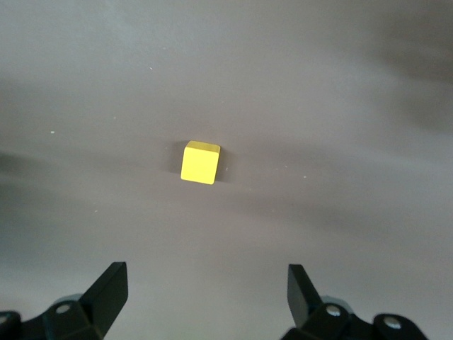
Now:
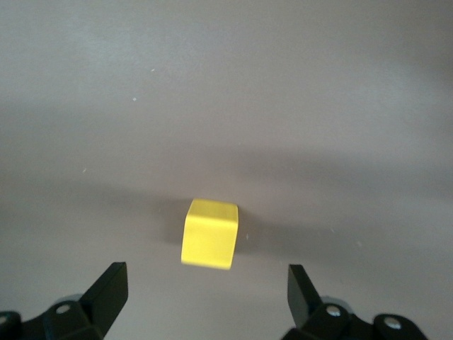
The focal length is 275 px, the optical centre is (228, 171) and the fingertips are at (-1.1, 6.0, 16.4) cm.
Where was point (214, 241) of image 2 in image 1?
[203, 165]
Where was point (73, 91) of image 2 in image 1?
[109, 61]
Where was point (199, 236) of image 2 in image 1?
[193, 161]
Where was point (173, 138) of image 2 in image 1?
[176, 97]
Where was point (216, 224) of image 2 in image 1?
[205, 152]
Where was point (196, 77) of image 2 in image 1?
[194, 55]
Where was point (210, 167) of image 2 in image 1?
[202, 119]
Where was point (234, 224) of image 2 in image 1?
[216, 154]
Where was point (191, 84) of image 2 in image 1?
[190, 59]
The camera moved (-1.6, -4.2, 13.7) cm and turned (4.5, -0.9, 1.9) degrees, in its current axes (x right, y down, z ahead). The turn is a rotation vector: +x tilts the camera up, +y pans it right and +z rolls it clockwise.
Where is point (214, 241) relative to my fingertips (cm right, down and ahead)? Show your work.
In image 1: (203, 165)
Lens distortion: small
With the camera's turn undone = (203, 165) rotated by (-4.5, 0.9, -1.9) degrees = (207, 187)
Disparity in y = 187 - 241 = -54 px
Pixels from centre = 187 - 171 = 16 px
Depth = (focal length * move down - pixels from centre * move ahead) / disparity = (275 * (-4.2) - 16 * 13.7) / (-54) = (-1155 - 219.2) / (-54) = -1374.2 / (-54) = 25.4 cm
Right of the camera = (x - centre x) * depth / focal length = (214 - 228) * 25.4 / 275 = -1.3 cm
Down from the camera = (y - centre y) * depth / focal length = (241 - 171) * 25.4 / 275 = 6.5 cm
Offset = (right, down, depth) - fingertips = (-1.3, 6.5, 25.4) - (-1.1, 6.0, 16.4) = (-0.2, 0.5, 9.0) cm
Between the fingers? no
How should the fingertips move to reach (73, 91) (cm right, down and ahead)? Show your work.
In image 1: (109, 61)
Lens distortion: small
With the camera's turn undone = (109, 61) rotated by (-4.5, 0.9, -1.9) degrees = (114, 90)
Disparity in x = 114 - 73 = 41 px
Pixels from centre = 114 - 228 = -114 px
Depth = (focal length * move right - pixels from centre * move ahead) / disparity = (275 * (-1.6) - (-114) * 13.7) / 41 = (-440 - (-1561.8)) / 41 = 1121.8 / 41 = 27.4 cm
Right of the camera = (x - centre x) * depth / focal length = (73 - 228) * 27.4 / 275 = -15.4 cm
Down from the camera = (y - centre y) * depth / focal length = (91 - 171) * 27.4 / 275 = -8.0 cm
Offset = (right, down, depth) - fingertips = (-15.4, -8.0, 27.4) - (-1.1, 6.0, 16.4) = (-14.3, -14.0, 11.0) cm
Between the fingers? no
